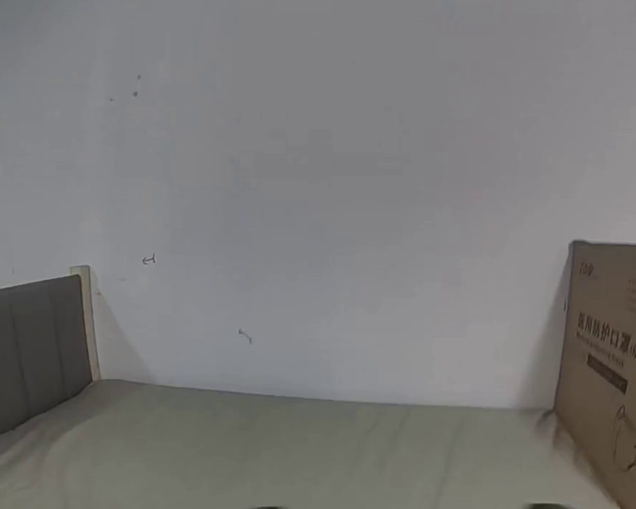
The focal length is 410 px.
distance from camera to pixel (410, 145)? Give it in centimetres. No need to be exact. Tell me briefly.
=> Around 110cm.
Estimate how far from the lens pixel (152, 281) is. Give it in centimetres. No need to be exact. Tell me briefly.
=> Estimated at 128cm.
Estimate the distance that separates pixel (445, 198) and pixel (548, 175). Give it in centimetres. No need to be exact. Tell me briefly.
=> ~30cm
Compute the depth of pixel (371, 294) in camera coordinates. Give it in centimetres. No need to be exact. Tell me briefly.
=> Around 113cm.
